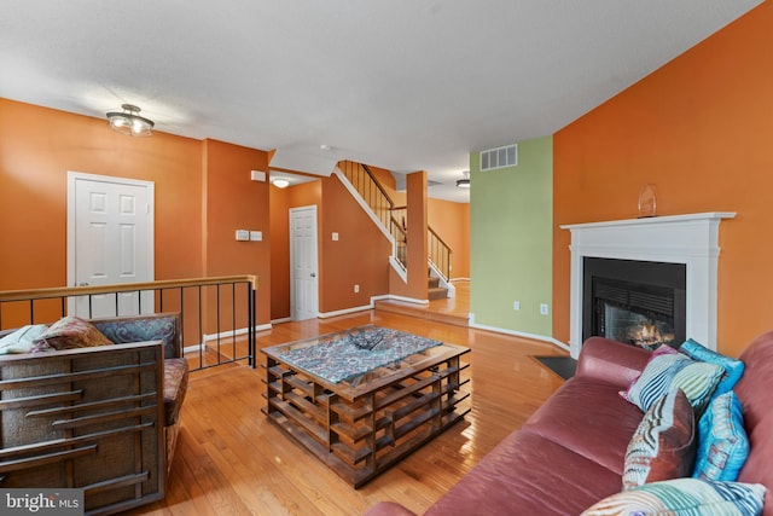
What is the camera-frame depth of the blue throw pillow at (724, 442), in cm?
88.6
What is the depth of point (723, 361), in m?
1.324
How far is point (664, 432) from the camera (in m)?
0.885
